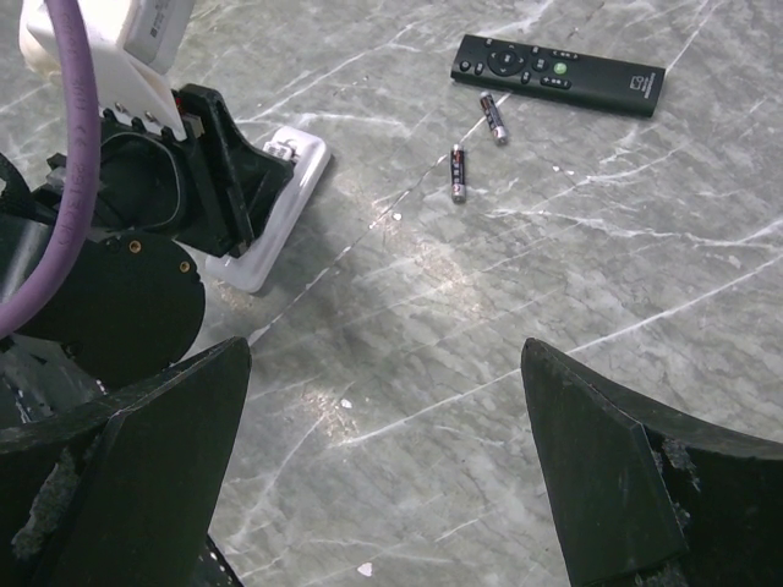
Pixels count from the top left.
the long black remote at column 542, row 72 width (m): 0.038
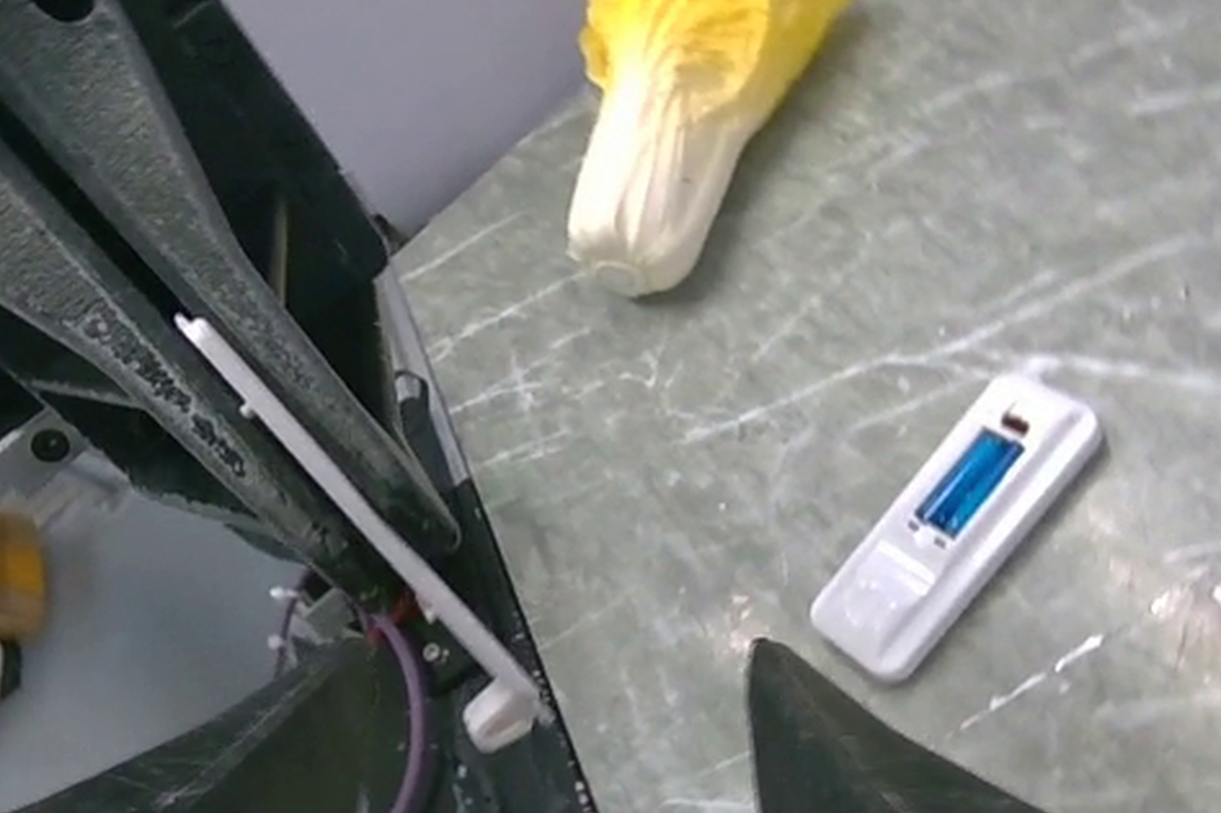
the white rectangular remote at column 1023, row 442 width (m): 0.048
